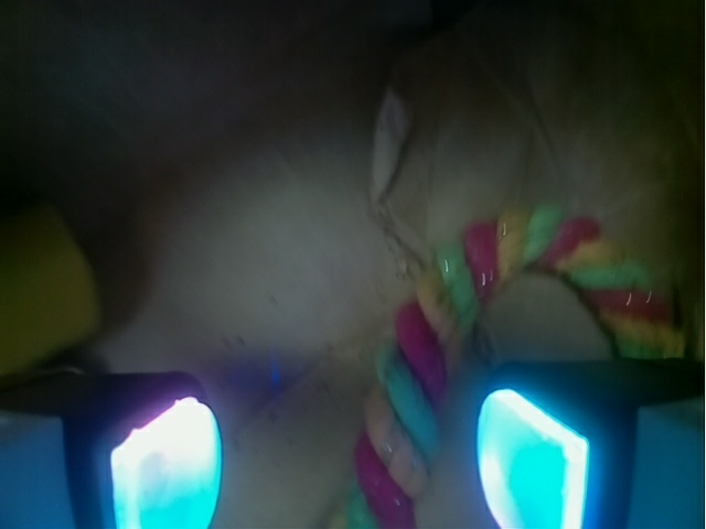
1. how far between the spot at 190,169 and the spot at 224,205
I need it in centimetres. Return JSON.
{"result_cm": 1.4}
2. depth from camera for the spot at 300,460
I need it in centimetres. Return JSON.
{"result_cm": 10.4}
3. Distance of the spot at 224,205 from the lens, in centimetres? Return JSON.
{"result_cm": 10.5}
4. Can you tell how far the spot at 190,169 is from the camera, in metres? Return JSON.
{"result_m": 0.101}
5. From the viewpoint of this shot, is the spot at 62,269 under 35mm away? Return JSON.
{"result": false}
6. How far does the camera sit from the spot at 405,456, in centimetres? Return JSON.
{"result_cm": 7.8}
